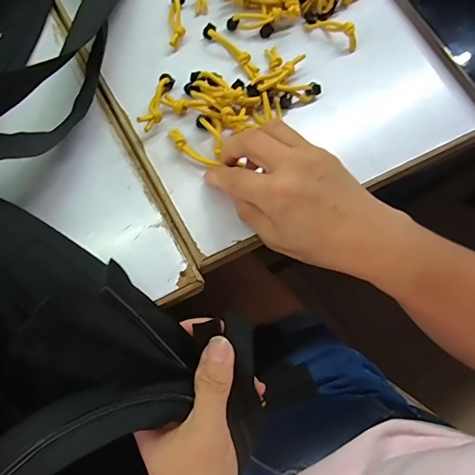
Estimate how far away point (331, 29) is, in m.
0.36
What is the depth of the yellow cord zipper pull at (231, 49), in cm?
35.1
